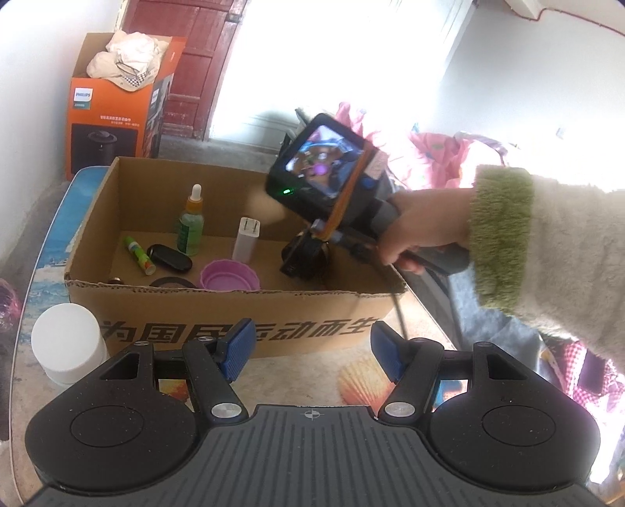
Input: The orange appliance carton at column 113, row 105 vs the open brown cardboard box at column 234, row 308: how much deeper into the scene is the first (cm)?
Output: The orange appliance carton at column 113, row 105 is farther by 65.4 cm.
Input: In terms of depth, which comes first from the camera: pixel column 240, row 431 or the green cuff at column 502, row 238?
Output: Pixel column 240, row 431 is nearer the lens.
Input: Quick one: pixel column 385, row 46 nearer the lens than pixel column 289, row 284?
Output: No.
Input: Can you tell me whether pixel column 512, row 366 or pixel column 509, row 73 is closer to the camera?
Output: That would be pixel column 512, row 366.
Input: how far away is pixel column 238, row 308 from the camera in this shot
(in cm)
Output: Somewhere near 21.2 cm.
